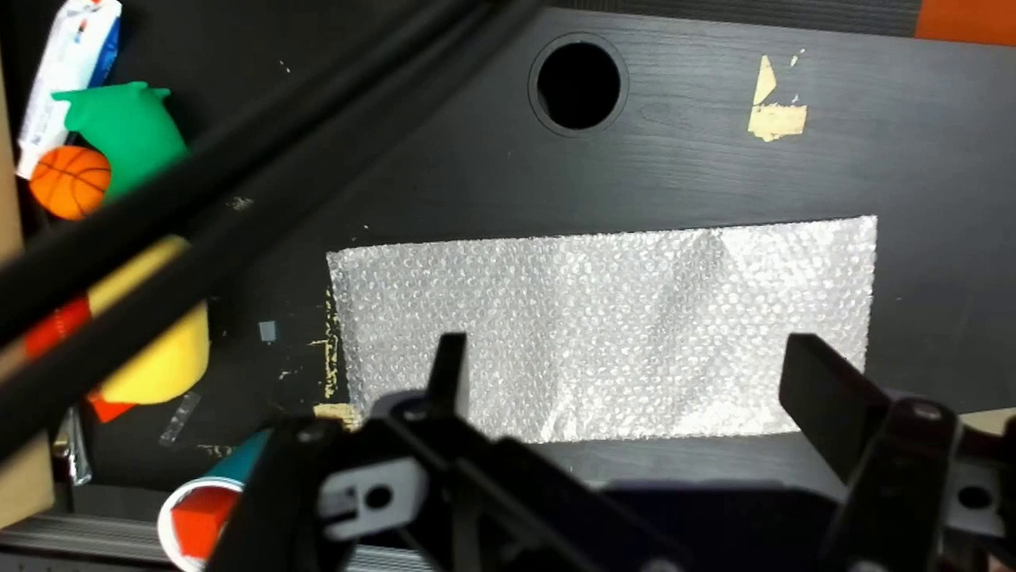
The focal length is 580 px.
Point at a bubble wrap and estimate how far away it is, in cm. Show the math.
Pixel: (516, 317)
Opposite edges: (345, 353), (868, 322)
Size in pixels = sqrt((868 - 345)^2 + (353 - 322)^2) = 524 px
Physical size: about 51.9 cm
Depth = focal length * physical size / size in pixels = 580 * 51.9 / 524 = 57.4 cm
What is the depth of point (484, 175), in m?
0.54
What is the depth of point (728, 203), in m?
0.55
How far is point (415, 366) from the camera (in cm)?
58.4
